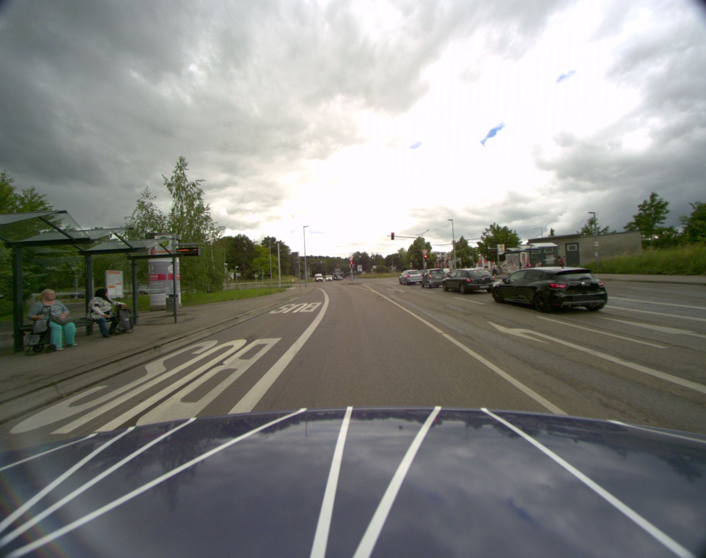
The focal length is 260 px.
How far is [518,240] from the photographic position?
35429 millimetres

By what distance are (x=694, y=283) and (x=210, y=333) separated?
20457 millimetres

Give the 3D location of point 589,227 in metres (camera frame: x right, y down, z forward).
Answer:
(36.35, -7.87, 40.61)

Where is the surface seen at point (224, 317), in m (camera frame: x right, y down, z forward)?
(-5.27, 1.57, 10.58)

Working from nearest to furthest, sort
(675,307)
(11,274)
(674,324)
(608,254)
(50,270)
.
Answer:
(11,274) → (674,324) → (675,307) → (50,270) → (608,254)

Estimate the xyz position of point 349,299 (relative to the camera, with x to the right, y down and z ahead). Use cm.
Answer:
(-29, 137, 1721)

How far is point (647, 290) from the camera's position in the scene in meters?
12.2

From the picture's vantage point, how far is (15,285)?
555cm

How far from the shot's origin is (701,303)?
8.84m

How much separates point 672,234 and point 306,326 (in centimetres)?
4531

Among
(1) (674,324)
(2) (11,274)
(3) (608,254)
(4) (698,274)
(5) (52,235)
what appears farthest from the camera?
(3) (608,254)

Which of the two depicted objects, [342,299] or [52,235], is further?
[342,299]

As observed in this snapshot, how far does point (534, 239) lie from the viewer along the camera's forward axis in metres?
28.2

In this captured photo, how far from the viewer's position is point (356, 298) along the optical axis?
17.8 m

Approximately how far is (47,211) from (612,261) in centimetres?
4442

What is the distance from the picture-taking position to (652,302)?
941 cm

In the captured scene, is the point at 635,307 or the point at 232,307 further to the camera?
the point at 232,307

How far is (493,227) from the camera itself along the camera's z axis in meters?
37.3

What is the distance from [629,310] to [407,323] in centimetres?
719

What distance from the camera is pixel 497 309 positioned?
9.95 m

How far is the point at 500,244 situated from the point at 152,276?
1478 inches

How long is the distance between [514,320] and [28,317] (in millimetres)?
12139

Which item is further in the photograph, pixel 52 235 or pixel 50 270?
pixel 50 270
